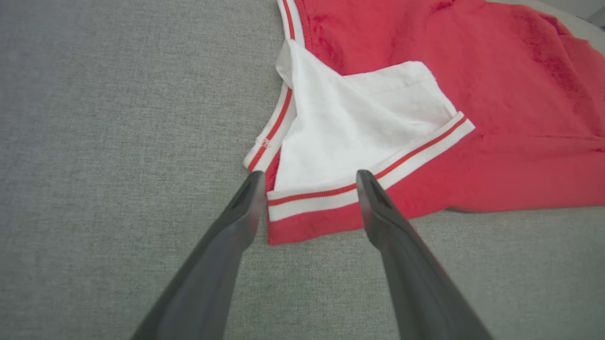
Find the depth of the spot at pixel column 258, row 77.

The spot at pixel column 258, row 77 is at a depth of 0.170 metres.

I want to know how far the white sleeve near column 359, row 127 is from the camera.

The camera's distance to the white sleeve near column 359, row 127 comes out to 0.162 metres.

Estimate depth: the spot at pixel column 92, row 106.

The distance from the camera to the spot at pixel column 92, row 106 is 0.142 metres.

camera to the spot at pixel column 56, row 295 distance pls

The distance from the camera to the spot at pixel column 56, row 295 is 0.118 metres.

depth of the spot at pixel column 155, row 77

The spot at pixel column 155, row 77 has a depth from the camera of 0.154 metres.

